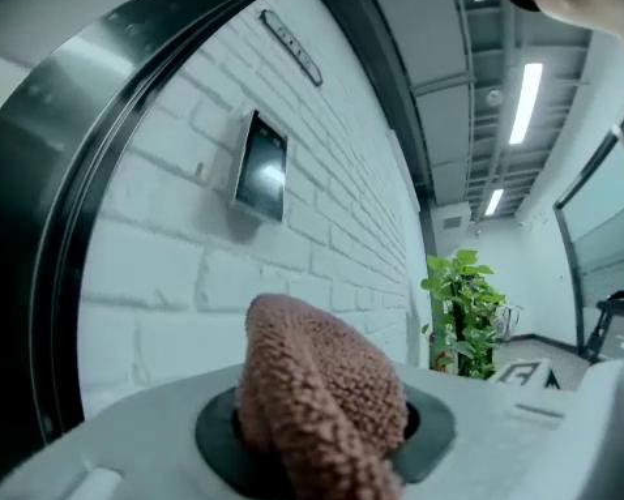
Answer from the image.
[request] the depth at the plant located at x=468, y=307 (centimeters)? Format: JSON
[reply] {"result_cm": 108.5}
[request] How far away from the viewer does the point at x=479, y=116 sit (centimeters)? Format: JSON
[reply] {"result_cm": 186.4}
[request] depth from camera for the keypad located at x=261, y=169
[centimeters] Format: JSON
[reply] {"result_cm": 23.8}
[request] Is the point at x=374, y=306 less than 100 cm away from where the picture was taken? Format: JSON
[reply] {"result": true}
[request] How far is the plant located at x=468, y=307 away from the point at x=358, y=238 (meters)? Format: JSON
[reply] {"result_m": 1.155}
